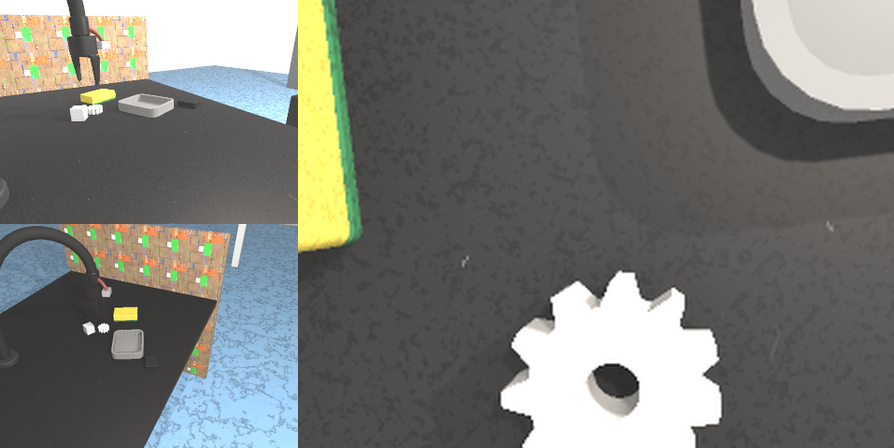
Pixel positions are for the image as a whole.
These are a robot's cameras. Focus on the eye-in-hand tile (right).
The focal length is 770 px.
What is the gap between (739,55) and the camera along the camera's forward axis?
0.188 m

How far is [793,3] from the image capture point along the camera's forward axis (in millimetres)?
183

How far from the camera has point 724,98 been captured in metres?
0.189

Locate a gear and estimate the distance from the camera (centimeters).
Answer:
(599, 417), 17.7 centimeters

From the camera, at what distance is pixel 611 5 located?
0.192 m

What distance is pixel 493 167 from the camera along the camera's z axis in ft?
0.646
